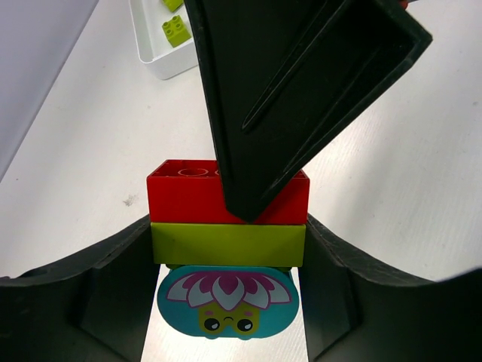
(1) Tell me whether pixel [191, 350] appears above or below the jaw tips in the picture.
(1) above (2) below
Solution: 2
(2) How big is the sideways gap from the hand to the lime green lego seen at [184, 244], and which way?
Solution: left by 1.6 cm
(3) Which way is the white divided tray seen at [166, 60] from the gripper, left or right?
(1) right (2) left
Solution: 2
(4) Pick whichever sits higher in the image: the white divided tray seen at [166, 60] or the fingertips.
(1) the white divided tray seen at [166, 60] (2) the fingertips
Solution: 1
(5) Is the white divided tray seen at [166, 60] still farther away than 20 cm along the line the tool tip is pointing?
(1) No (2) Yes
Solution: 2
